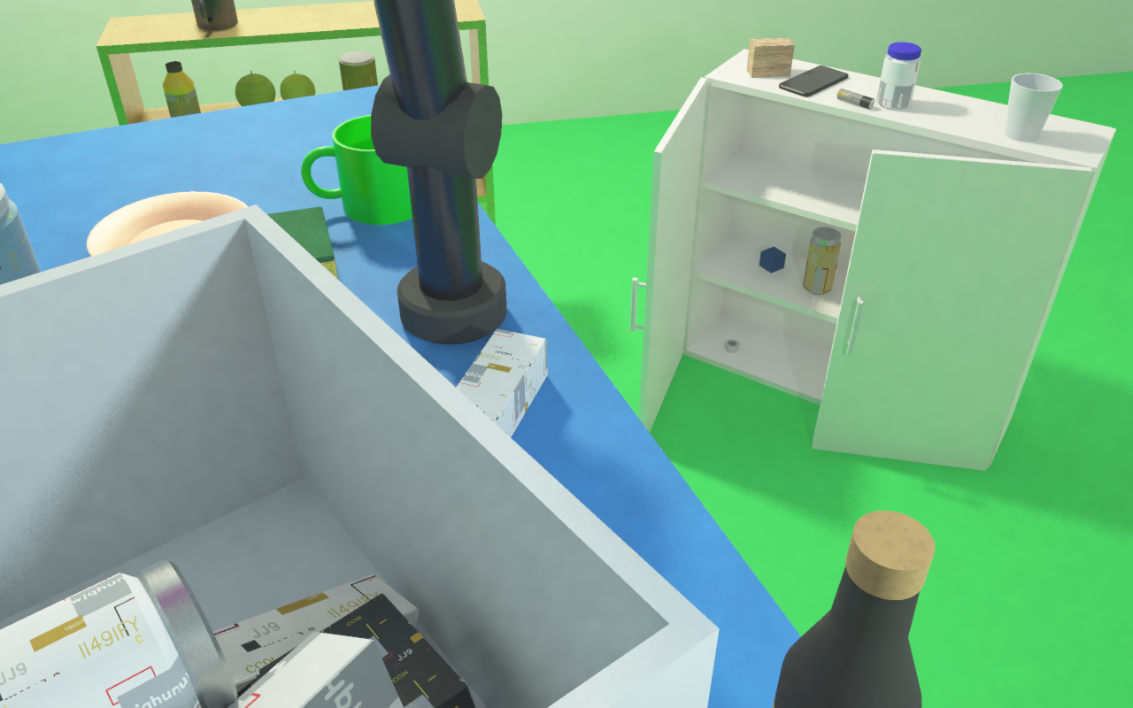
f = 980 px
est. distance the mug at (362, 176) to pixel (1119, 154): 311.5 cm
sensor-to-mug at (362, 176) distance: 99.2 cm
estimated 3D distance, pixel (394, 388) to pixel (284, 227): 51.6 cm
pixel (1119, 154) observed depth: 328.1 cm
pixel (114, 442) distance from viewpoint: 60.8 cm
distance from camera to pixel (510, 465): 41.9 cm
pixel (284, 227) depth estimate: 95.2 cm
